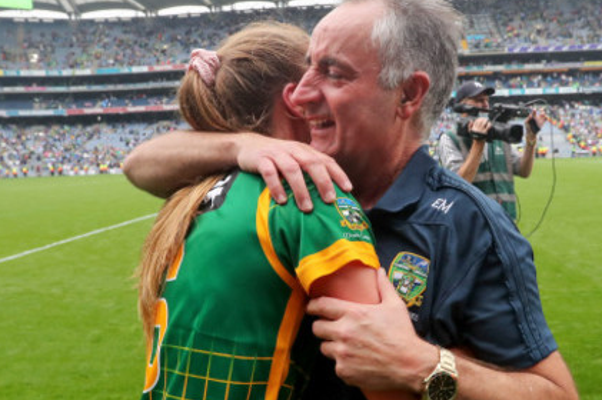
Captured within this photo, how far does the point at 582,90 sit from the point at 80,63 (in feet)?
160

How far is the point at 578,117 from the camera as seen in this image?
52772mm

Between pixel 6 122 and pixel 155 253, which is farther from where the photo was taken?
pixel 6 122

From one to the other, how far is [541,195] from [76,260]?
14371 mm

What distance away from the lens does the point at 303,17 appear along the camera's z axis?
5936 cm

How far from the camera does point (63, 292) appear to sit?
892 cm

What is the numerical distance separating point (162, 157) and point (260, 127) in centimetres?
28

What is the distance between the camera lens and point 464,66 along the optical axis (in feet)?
195

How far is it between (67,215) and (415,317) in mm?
18316

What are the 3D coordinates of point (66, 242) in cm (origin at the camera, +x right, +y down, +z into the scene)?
(-495, 90, 1338)

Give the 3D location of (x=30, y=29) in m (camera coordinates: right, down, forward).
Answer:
(-27.48, -17.40, 65.44)

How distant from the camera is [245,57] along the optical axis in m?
1.59

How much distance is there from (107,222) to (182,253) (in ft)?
52.3

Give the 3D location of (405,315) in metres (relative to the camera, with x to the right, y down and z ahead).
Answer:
(0.20, 0.23, 1.18)

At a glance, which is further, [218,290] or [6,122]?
[6,122]

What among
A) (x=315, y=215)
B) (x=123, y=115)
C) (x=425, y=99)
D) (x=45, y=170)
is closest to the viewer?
(x=315, y=215)

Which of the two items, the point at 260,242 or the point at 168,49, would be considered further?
the point at 168,49

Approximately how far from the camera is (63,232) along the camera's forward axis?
48.7 ft

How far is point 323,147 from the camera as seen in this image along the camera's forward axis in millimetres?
1636

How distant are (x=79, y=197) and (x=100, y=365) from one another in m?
19.7

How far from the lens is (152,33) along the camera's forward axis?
6456cm

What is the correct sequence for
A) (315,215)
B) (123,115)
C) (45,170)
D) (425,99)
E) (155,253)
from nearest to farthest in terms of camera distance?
(315,215)
(155,253)
(425,99)
(45,170)
(123,115)

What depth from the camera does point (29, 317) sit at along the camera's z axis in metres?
7.61
